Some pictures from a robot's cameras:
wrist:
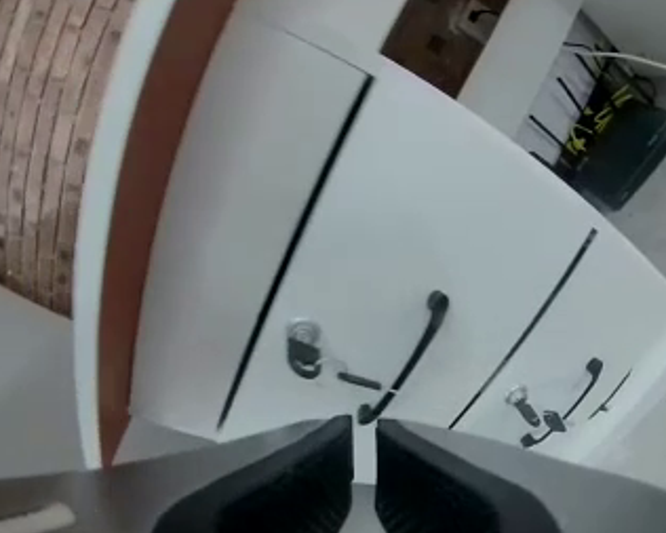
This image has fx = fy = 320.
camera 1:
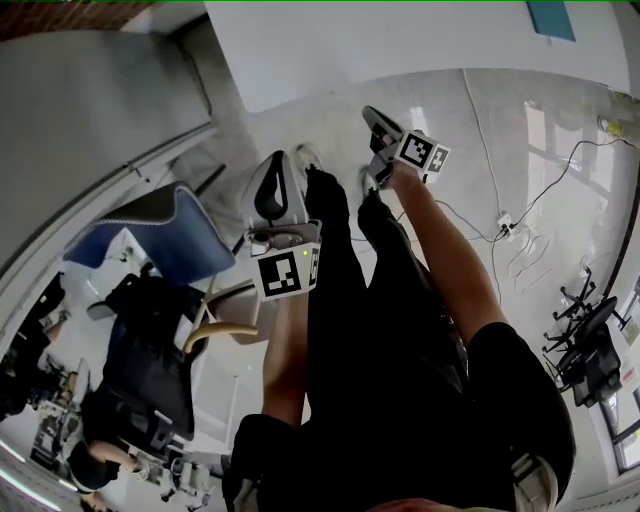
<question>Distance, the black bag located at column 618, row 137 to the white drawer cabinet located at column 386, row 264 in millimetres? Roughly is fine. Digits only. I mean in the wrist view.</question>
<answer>810</answer>
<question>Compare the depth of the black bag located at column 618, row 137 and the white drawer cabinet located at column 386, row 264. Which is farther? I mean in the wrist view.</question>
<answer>black bag</answer>
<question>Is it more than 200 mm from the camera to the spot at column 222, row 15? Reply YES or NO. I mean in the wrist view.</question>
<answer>NO</answer>
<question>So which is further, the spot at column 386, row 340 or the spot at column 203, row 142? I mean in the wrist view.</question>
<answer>spot at column 386, row 340</answer>
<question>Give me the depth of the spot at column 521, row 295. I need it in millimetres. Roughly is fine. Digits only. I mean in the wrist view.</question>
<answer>221</answer>
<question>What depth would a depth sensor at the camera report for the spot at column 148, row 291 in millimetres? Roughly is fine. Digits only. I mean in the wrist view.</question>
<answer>195</answer>
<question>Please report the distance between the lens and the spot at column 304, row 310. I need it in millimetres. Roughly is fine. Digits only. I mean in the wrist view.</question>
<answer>210</answer>
